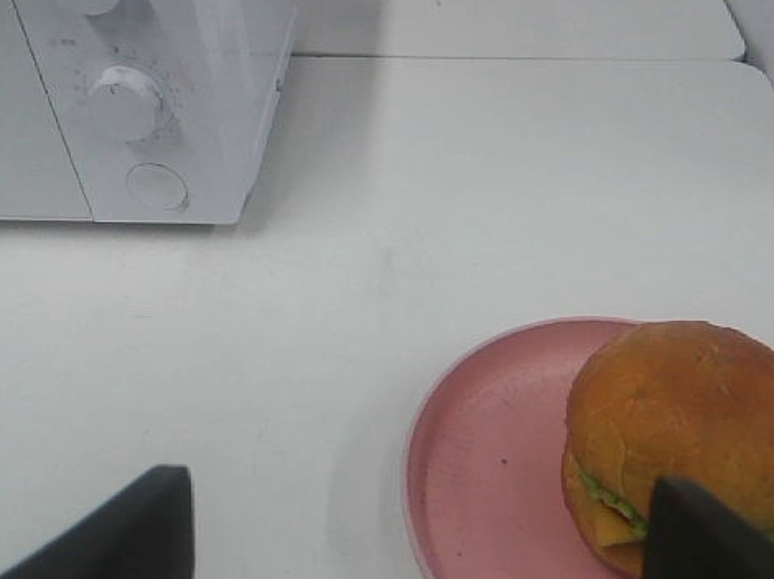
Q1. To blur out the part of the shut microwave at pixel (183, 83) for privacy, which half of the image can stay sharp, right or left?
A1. right

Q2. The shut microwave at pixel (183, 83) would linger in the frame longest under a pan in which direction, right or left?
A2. left

